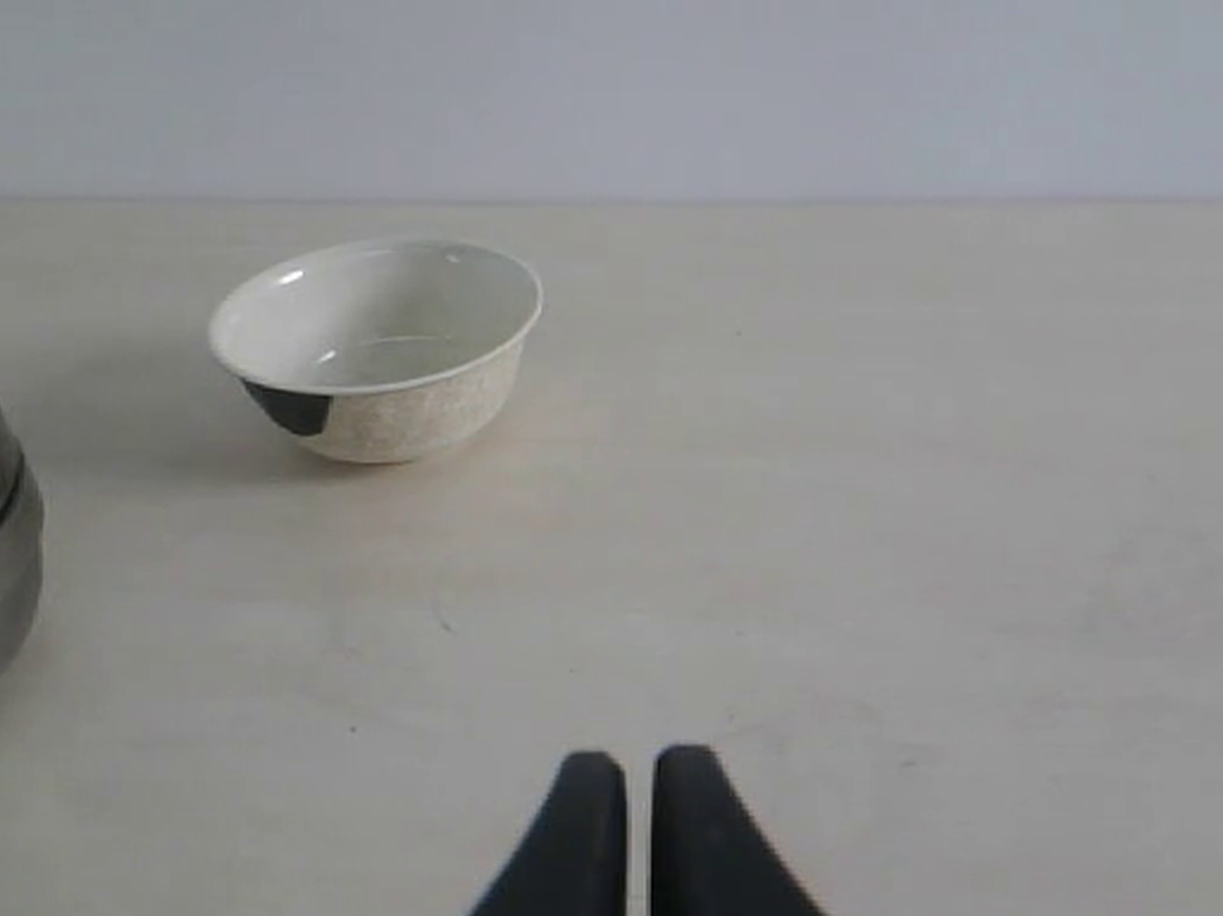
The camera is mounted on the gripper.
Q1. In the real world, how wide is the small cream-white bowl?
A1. 11.2 cm

